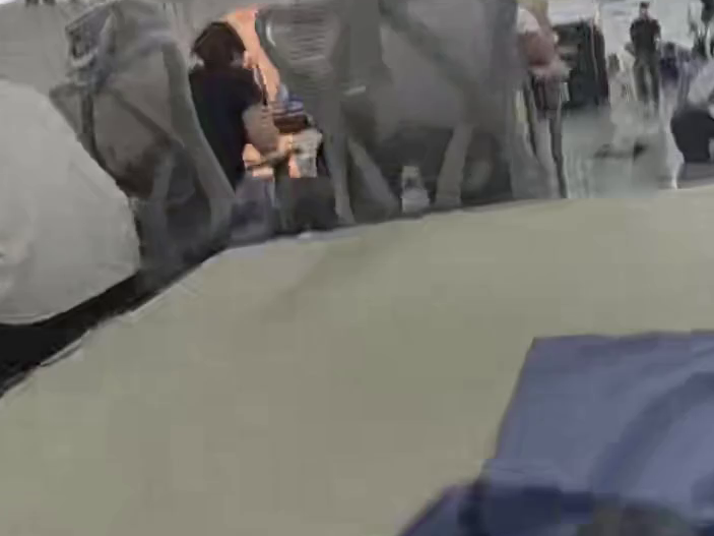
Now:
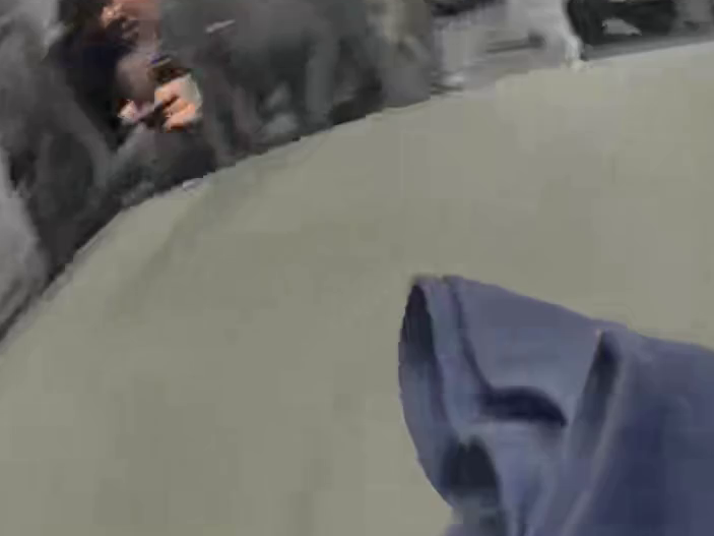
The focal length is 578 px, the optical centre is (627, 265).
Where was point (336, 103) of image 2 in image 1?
[466, 187]
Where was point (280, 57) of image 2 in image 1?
[420, 134]
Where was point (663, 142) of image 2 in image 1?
out of view
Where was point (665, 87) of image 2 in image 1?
out of view
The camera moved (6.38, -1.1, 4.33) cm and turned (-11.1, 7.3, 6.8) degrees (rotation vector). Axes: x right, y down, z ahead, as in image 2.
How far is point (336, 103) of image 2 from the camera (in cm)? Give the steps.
Same point in image 1: (466, 187)
Lens distortion: too large to triangulate
Depth by eye: about 101.6 cm
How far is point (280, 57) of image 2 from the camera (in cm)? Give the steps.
Same point in image 1: (420, 134)
Lens distortion: too large to triangulate
Depth by eye: about 89.5 cm
